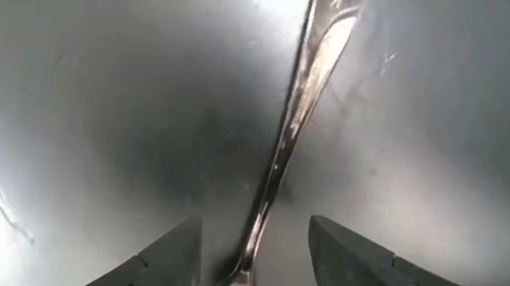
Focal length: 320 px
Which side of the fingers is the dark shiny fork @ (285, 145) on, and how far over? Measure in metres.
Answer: Best guess: 0.011 metres right.
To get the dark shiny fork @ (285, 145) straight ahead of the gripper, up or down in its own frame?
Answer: You'd move up.
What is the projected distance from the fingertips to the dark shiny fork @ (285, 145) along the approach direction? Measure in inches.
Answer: About 0.6 inches along the axis.
